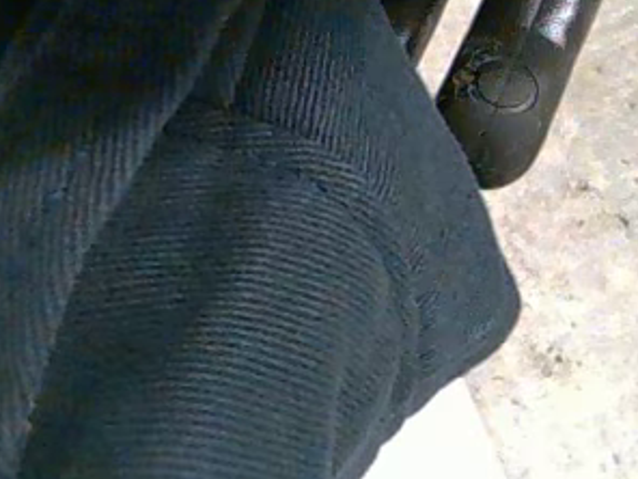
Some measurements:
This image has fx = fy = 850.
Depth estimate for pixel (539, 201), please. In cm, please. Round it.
70
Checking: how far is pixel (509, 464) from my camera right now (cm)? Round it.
71
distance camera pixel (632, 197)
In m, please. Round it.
0.68
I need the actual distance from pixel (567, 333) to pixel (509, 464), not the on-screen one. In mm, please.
115
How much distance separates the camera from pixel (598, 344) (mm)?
686
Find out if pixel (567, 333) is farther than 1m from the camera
no
